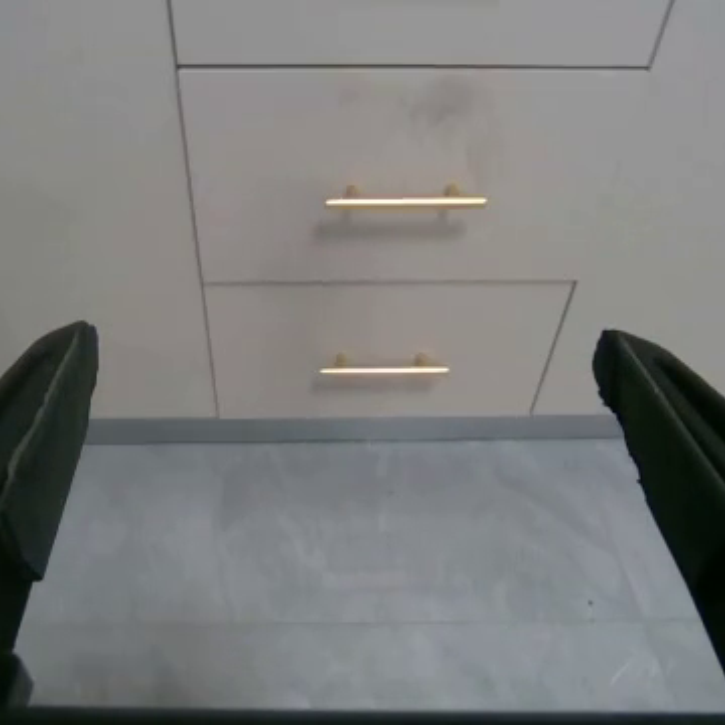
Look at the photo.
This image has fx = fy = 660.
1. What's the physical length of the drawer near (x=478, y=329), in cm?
I'd put the drawer near (x=478, y=329) at 38.6 cm.
